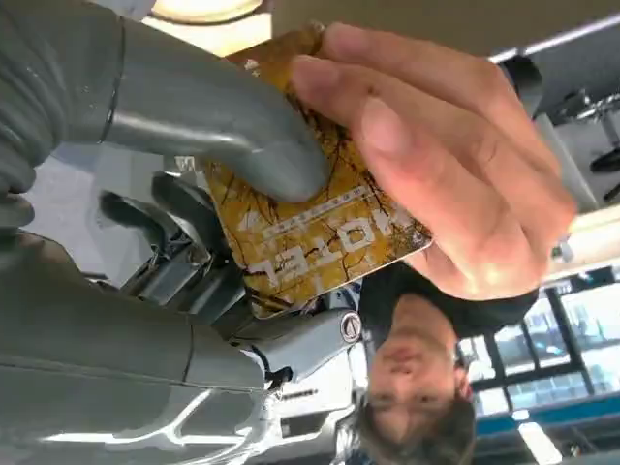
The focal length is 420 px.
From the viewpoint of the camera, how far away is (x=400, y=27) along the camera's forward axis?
24.9 centimetres

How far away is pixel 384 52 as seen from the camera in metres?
0.131

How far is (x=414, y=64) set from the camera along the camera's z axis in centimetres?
13.0

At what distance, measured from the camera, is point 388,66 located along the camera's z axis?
0.131 metres

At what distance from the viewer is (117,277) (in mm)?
1404
